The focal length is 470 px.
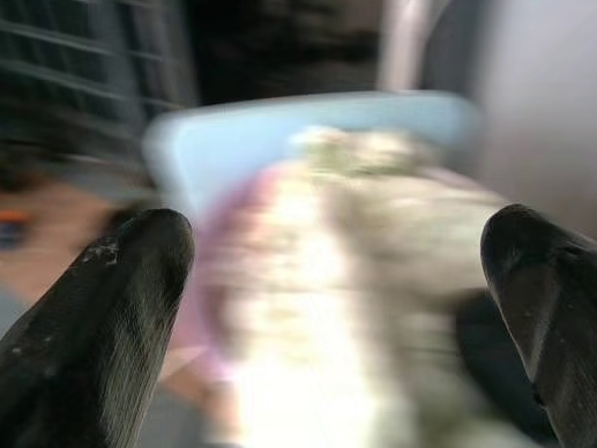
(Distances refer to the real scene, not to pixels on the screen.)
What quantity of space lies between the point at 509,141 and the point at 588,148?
0.139 metres

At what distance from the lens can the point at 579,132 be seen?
33.08 inches

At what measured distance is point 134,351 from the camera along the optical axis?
0.241 ft

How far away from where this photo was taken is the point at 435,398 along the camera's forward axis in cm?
26.3

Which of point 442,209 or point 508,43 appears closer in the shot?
point 442,209

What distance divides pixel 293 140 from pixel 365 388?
0.323m

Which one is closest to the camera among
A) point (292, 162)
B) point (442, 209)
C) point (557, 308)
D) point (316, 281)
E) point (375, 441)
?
point (557, 308)

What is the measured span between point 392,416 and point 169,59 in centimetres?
109.8

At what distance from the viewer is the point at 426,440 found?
24.3 centimetres

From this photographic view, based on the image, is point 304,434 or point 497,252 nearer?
point 497,252

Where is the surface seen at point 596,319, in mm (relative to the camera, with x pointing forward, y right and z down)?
(64, 42, 13)

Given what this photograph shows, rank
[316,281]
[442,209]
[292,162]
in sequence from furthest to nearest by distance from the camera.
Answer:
[292,162] → [442,209] → [316,281]

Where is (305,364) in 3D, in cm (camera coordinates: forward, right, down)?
(27.6, 0.4, 8.2)

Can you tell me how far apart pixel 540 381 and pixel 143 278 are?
2.76 inches

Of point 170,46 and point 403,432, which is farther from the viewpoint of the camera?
point 170,46

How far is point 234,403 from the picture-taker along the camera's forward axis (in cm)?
32.4

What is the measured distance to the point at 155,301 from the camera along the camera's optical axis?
0.082 meters

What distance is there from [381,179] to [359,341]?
0.207 metres

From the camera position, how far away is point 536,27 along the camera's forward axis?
0.803m

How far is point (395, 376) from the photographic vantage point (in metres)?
0.260

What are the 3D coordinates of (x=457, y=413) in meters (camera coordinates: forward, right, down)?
(0.256, 0.088, 0.105)

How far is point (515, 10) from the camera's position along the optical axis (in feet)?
2.629

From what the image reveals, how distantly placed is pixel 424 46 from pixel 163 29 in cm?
61.1
